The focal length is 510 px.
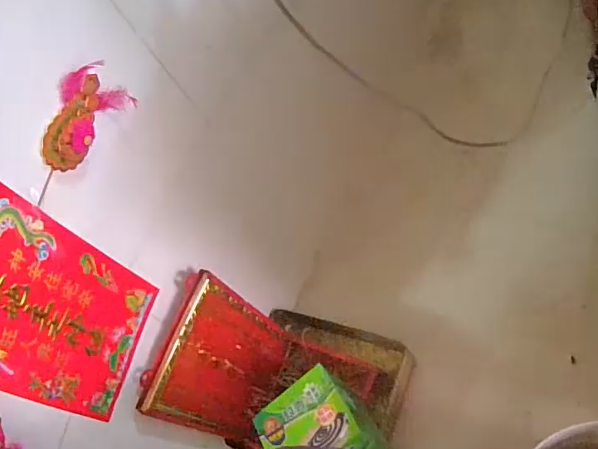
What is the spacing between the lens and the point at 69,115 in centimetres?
46.3

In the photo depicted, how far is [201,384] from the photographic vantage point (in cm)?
68.8

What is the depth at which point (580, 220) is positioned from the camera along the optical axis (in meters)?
0.79

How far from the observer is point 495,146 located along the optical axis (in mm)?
857

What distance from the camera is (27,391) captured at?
1.548 ft

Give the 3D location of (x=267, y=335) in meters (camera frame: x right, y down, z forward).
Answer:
(-0.051, 0.175, 0.793)

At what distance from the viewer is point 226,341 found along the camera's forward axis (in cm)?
72.3

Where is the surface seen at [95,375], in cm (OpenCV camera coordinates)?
(-25.0, 16.9, 55.6)

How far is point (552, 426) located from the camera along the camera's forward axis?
2.110 feet

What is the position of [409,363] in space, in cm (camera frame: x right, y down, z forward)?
(16.7, 21.1, 73.9)

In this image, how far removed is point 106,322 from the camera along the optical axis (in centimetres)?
56.6

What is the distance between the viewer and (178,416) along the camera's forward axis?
0.66 meters
